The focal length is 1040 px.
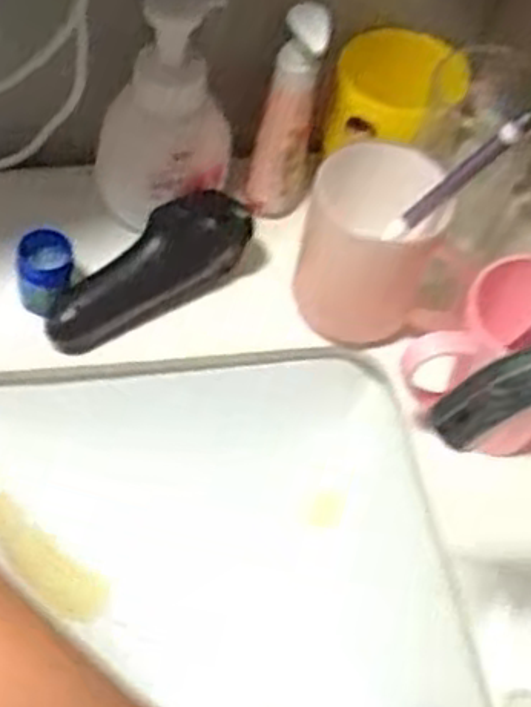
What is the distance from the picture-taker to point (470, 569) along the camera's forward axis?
0.617 m

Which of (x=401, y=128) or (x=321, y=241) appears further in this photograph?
(x=401, y=128)

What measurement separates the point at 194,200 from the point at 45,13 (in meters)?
0.188

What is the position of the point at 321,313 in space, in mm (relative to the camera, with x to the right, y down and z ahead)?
(34, -24, 670)

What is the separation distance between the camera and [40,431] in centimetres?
65.1

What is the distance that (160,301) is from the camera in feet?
2.192

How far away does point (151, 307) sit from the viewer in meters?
0.672

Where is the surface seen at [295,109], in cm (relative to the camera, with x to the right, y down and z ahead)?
(1.7, -15.4, 68.2)

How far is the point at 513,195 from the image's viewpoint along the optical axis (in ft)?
2.314

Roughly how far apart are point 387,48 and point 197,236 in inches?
7.09

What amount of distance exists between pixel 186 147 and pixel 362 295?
5.72 inches

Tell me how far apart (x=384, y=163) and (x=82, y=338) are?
0.698 ft

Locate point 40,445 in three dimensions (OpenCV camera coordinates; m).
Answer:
(-0.144, 0.059, 0.649)

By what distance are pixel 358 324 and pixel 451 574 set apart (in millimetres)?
167

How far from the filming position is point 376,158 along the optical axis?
2.129ft

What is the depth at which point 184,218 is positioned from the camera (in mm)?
673

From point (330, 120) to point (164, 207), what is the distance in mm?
120

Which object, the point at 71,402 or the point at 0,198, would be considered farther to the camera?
the point at 0,198

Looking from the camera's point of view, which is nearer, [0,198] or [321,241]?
[321,241]

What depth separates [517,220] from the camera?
2.344ft

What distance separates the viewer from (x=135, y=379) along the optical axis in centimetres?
67.3
